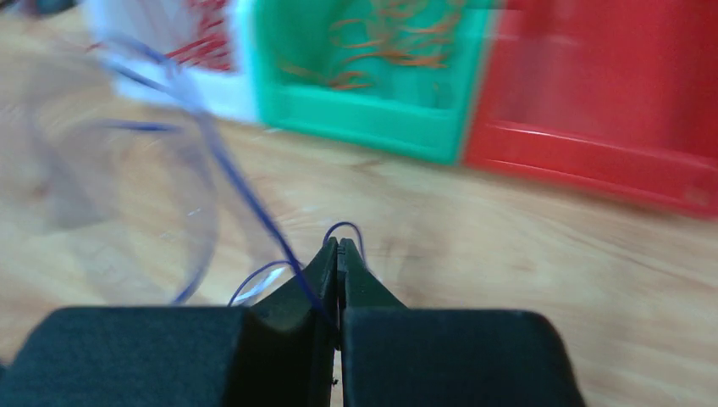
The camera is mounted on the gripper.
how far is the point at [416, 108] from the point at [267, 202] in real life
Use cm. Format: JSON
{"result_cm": 11.6}

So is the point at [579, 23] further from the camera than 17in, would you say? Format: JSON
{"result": false}

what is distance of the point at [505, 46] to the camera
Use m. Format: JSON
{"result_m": 0.154}

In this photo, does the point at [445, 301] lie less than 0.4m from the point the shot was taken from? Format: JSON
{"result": true}

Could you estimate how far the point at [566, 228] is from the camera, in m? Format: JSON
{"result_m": 0.199}

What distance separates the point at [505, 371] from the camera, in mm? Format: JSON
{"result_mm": 30}

